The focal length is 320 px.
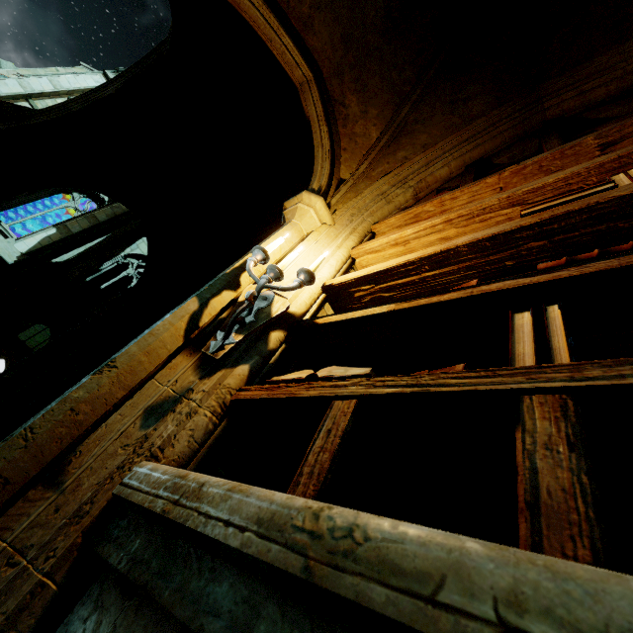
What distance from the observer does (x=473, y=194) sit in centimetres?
258

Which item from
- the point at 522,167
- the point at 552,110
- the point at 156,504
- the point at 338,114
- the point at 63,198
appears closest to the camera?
the point at 156,504

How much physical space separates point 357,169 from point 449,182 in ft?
3.42

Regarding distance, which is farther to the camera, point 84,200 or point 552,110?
point 84,200

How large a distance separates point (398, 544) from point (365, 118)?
4.49 meters

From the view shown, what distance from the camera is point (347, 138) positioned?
3.86m

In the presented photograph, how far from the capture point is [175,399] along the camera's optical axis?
59.9 inches

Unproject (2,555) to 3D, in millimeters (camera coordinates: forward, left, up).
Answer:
(1030, 1022, -778)

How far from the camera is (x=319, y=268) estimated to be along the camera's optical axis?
2.47 meters

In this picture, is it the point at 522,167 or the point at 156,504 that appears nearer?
the point at 156,504

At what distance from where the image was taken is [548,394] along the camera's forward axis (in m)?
0.79

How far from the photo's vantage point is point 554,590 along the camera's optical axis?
0.41 metres

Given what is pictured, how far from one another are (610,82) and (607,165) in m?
2.04

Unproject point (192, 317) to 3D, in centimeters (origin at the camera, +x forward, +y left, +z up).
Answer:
(185, 72, -1)

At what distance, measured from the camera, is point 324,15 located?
362cm

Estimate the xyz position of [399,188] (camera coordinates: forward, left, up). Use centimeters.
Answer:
(343, -89, 139)

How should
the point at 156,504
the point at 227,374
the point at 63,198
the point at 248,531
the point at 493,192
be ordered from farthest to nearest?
the point at 63,198 → the point at 493,192 → the point at 227,374 → the point at 156,504 → the point at 248,531

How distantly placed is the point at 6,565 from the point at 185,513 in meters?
0.71

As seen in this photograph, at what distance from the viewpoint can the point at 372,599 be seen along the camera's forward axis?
0.50m

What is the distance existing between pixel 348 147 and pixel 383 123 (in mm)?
608

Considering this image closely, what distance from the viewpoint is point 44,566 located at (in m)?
1.03

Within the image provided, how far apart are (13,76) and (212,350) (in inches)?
1069
